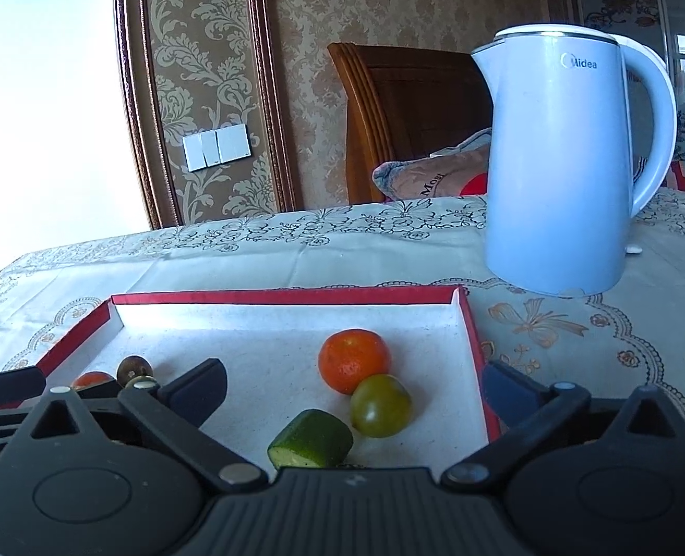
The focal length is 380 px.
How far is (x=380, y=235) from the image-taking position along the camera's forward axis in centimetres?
47.0

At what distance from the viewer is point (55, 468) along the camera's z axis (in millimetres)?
47

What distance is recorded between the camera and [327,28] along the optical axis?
1.06 m

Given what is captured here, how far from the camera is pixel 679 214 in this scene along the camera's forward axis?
0.42 m

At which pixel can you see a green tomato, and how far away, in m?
(382, 405), 0.192 m

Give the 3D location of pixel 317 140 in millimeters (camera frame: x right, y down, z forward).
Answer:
(-80, -428, 1164)

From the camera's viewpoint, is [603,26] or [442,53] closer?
[442,53]

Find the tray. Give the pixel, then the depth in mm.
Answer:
(283, 297), 303 mm

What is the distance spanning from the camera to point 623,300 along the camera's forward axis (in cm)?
27.9

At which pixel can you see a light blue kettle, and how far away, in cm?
(564, 172), 27.3 cm

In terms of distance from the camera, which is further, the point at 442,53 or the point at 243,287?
the point at 442,53

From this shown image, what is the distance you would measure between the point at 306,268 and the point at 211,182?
0.65m

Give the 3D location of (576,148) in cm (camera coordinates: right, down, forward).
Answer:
(18.8, -10.4, 26.0)

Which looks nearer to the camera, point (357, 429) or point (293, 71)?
point (357, 429)

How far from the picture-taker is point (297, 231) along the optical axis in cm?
52.7

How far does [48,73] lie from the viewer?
0.63 metres

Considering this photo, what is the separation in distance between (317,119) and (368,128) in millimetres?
167

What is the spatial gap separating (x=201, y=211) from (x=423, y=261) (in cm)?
72.8

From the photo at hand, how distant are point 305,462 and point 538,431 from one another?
0.410ft

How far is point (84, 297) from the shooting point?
1.378 feet
